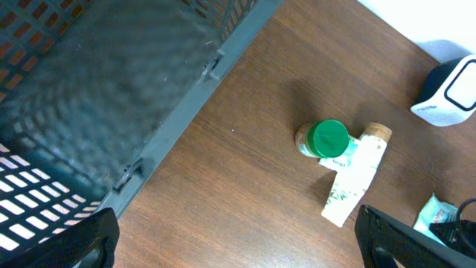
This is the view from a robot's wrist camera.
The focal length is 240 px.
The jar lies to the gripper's right.
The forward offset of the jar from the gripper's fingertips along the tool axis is 29.2 centimeters.
